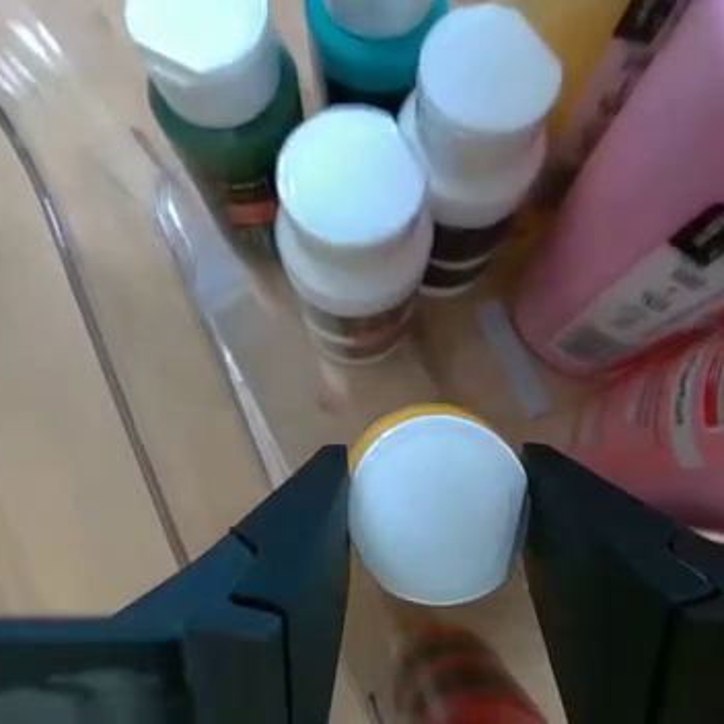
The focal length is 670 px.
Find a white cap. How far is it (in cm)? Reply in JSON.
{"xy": [196, 23], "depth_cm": 12.4}
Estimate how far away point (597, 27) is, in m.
0.122
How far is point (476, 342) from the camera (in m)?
0.217
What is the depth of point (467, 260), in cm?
18.1
